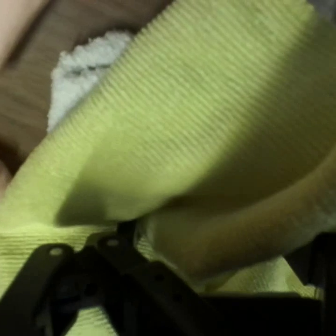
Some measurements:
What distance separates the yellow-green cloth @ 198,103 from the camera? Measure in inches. About 4.5in.
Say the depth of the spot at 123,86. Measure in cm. Estimated at 11.2cm.
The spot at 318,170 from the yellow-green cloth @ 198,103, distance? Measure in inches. Roughly 1.7in in a straight line.
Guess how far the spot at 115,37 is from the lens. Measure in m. That's 0.113m.
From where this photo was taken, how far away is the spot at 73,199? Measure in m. Roughly 0.132m.
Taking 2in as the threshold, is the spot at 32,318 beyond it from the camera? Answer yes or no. Yes.
